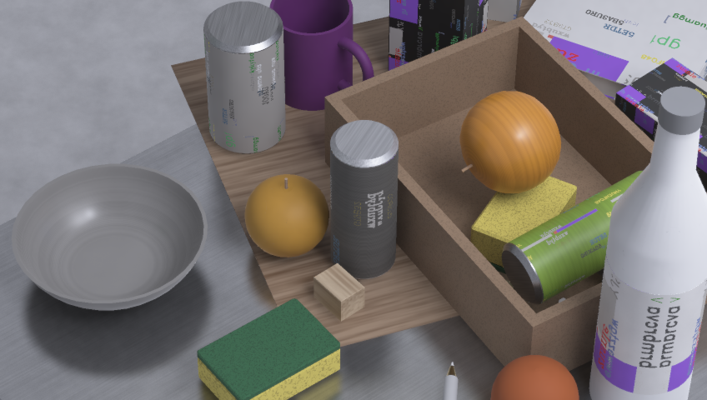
Operator: How far is it from the mug at (318, 50) over to pixel (606, 382)? Answer in centimetres.
Robot: 41
Operator: Say whether pixel (696, 193) sits closer to the lens than the bowl at (109, 236) does. Return a boolean.
Robot: True
Operator: Is the can at (563, 247) less than 400 cm away from where the picture was taken? Return a boolean.
Robot: True
Operator: So how far away from us is the mug at (318, 50) in this picture? Answer in centimetres.
Robot: 181
Operator: What's the range from the camera to pixel (495, 212)? Answer in centimetres.
Robot: 171
Operator: Find the real distance, not the image one, between the bowl at (109, 236) and the can at (563, 247). Answer in centimetres.
Robot: 39
